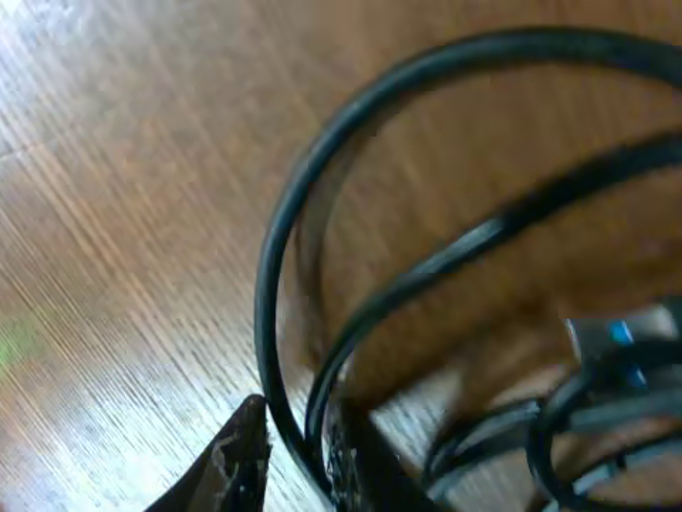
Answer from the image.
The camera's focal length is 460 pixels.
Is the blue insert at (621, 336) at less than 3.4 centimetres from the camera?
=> No
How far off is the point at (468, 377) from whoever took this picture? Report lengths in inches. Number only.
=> 3.5
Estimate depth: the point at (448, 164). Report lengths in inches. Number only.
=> 3.0
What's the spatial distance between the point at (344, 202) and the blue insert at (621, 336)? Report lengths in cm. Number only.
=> 5.1
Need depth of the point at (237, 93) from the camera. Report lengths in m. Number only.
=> 0.079
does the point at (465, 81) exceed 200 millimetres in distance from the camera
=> No
